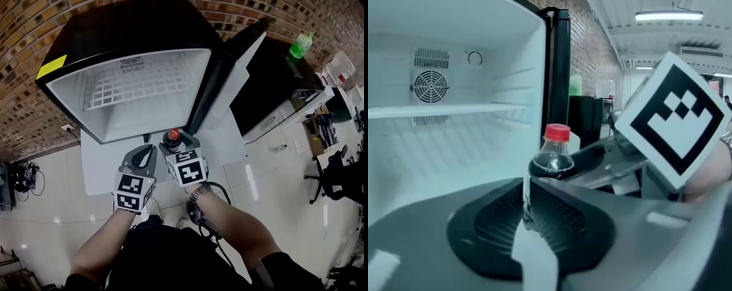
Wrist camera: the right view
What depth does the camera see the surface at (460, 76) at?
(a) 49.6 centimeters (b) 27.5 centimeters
(b)
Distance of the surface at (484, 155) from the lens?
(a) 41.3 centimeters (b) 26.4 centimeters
(a)
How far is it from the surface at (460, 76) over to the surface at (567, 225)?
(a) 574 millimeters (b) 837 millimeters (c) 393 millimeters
(c)
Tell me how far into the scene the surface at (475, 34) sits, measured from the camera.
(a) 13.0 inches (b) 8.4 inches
(b)
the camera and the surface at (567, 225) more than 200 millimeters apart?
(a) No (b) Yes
(a)
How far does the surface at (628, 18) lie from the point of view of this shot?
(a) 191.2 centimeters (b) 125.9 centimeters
(a)
